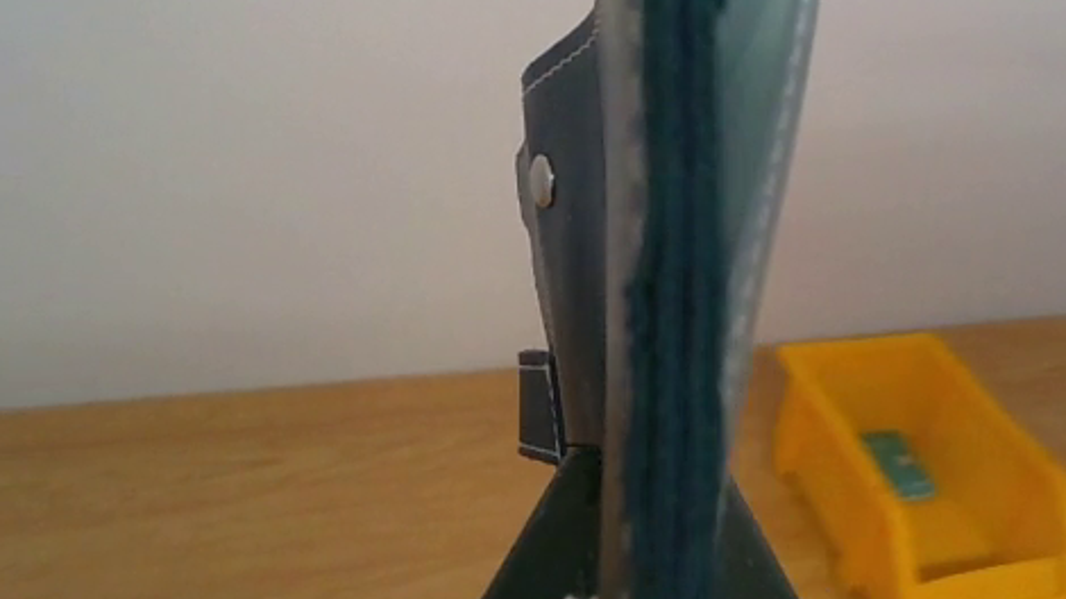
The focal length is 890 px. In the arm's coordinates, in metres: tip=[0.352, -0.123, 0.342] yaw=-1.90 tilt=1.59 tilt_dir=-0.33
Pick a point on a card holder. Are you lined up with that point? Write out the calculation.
Card holder: pixel (667, 216)
Where the gripper would land if lowered straight down: (643, 500)
Offset right in the picture ≈ -0.004 m
Offset up in the picture ≈ -0.011 m, ignoring height (the point only appears above the landing spot because of the viewpoint)
Picture right, in the arm's axes = (cos(yaw), sin(yaw)) = (cos(-1.90), sin(-1.90)) = (-0.323, -0.946)
Picture up, in the arm's axes = (-sin(yaw), cos(yaw)) = (0.946, -0.323)
Move = offset right × picture right + offset up × picture up = -0.004 × (-0.323, -0.946) + (-0.011) × (0.946, -0.323) = (-0.009, 0.007) m
Target = tip + move = (0.352, -0.123) + (-0.009, 0.007) = (0.343, -0.116) m
Distance to move = √((-0.009)² + 0.007²) = 0.011 m
Lined up (within 0.02 m)? 0.011 < 0.02, so yes
